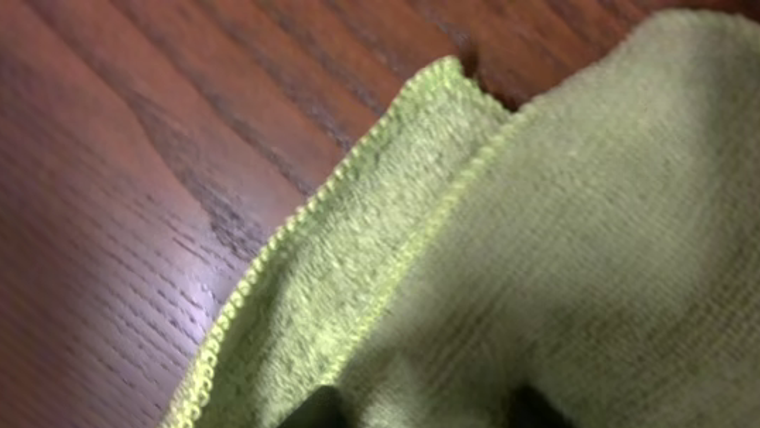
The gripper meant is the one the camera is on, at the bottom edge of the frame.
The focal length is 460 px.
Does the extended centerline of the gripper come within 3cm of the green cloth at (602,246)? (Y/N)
N
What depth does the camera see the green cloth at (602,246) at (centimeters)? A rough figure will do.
9cm
